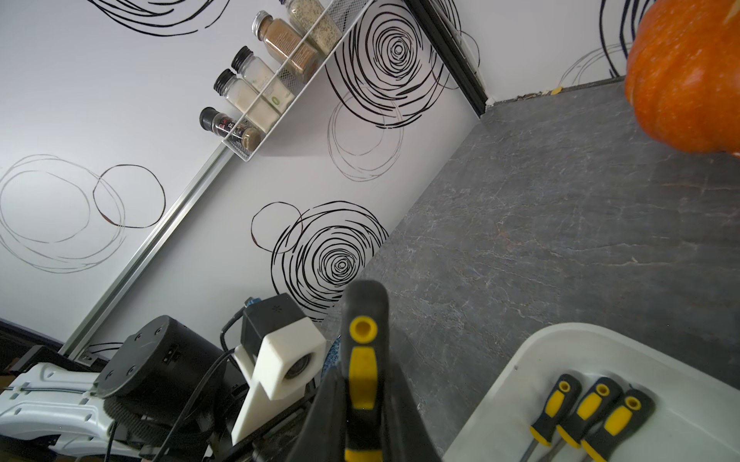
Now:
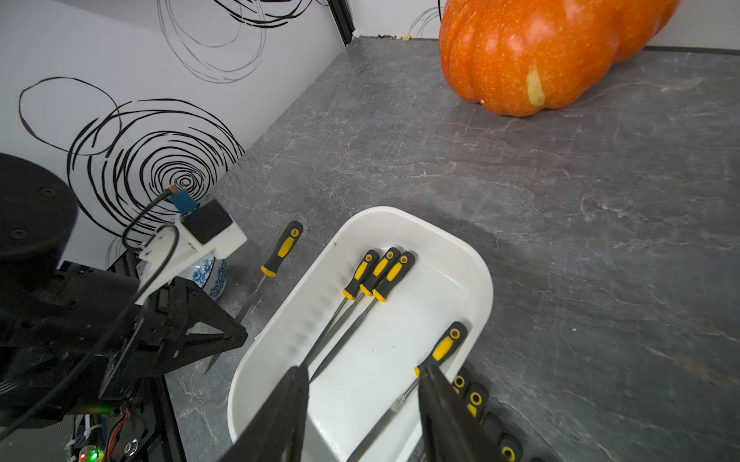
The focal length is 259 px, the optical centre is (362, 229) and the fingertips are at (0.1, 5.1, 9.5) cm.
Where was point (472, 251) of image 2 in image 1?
out of view
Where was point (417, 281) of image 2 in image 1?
[667, 444]
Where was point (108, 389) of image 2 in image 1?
out of view
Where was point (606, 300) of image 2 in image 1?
out of view
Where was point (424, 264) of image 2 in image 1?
[675, 416]
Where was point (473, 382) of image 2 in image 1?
out of view
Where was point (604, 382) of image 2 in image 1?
out of view
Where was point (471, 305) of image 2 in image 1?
out of view
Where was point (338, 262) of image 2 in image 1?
[519, 389]
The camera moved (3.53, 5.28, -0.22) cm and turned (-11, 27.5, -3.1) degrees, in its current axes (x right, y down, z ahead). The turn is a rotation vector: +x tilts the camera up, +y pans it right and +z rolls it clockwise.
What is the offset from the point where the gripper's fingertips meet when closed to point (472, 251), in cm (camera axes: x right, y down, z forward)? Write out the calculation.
Match in image 1: out of view, so can't triangulate
Depth by eye ≈ 21.8 cm
Right of the camera ≈ 9.3 cm
Down from the camera ≈ 1.7 cm
From the fingertips = (right, down, depth) - fingertips = (9.3, 1.7, 21.8) - (0.1, 5.1, 9.5) = (9.2, -3.4, 12.3) cm
If I closed now, would that point be between the fingertips? no
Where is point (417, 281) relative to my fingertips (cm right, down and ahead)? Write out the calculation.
Match in image 1: (667, 444)
Lens distortion: small, but non-square pixels can throw off triangulation
Depth by eye ≈ 28.9 cm
Right of the camera ≈ 6.2 cm
Down from the camera ≈ 5.4 cm
From the fingertips = (right, down, depth) - fingertips = (6.2, 5.4, 28.9) - (0.1, 5.1, 9.5) = (6.1, 0.3, 19.4) cm
If I closed now, would that point be between the fingertips? no
